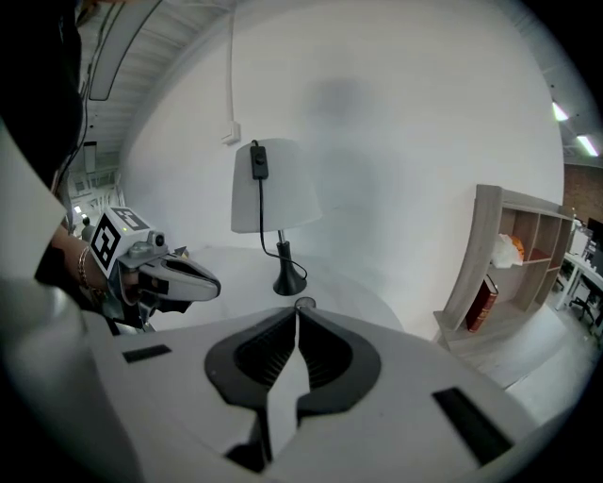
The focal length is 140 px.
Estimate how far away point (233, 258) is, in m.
0.642
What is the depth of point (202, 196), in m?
0.751
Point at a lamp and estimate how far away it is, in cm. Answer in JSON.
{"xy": [270, 170], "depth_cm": 22.5}
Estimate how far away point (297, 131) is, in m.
0.474
